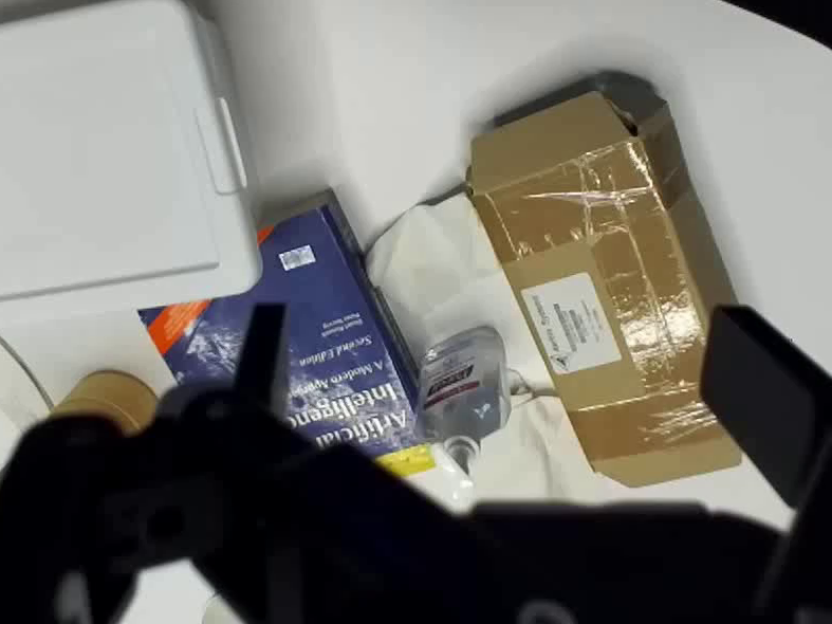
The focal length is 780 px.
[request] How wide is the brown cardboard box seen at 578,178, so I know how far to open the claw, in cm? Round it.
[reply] 15 centimeters, roughly.
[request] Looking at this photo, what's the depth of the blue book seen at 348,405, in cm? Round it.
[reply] I'd say 64 centimeters.
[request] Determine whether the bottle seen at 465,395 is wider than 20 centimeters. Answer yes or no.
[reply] No.
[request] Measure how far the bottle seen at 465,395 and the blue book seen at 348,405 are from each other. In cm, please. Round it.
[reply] Close to 12 centimeters.
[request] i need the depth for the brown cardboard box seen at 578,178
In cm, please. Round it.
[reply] Somewhere near 53 centimeters.
